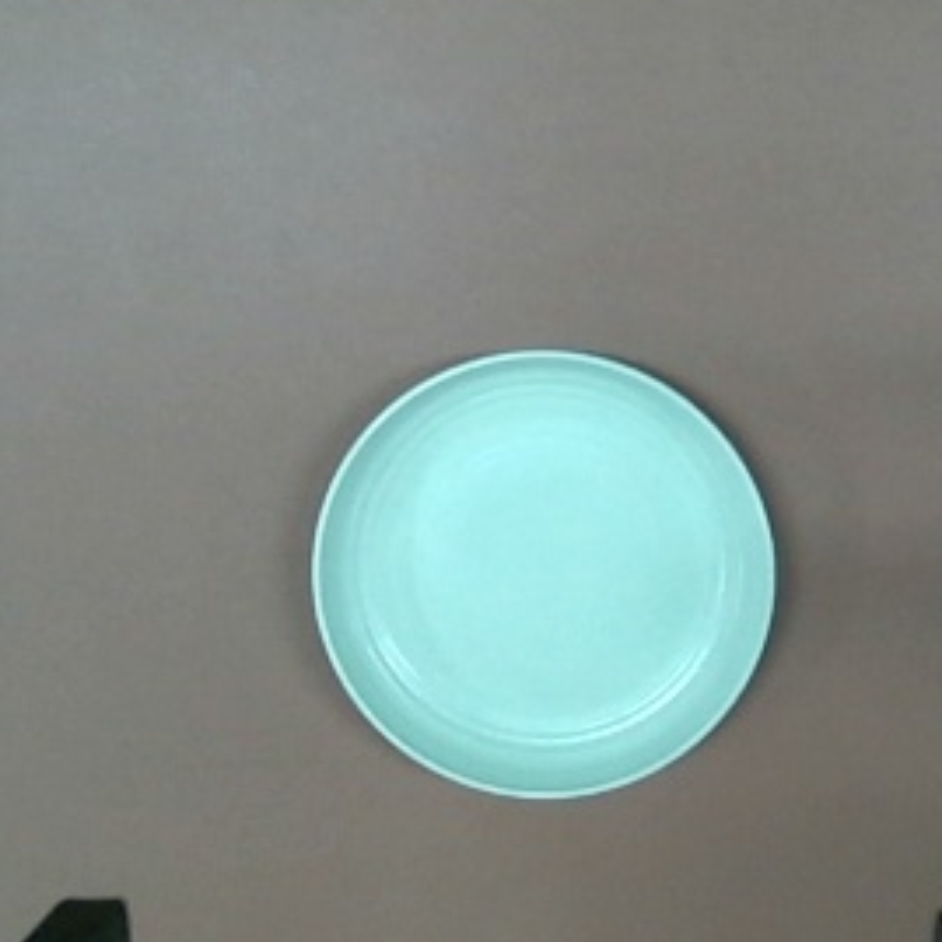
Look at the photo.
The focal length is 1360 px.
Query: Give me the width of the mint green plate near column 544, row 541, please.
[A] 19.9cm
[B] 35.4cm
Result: A
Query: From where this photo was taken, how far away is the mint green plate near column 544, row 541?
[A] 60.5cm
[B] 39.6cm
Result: A
